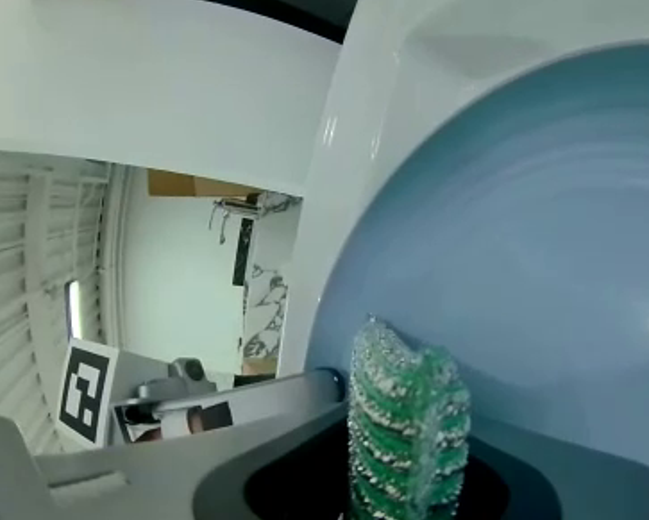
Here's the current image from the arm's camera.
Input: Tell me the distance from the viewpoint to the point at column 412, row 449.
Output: approx. 62 millimetres
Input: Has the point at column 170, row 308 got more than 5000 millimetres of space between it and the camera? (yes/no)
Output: no
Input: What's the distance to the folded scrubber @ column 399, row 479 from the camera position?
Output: approx. 61 millimetres
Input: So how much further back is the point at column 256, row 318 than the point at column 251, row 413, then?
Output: approx. 591 millimetres
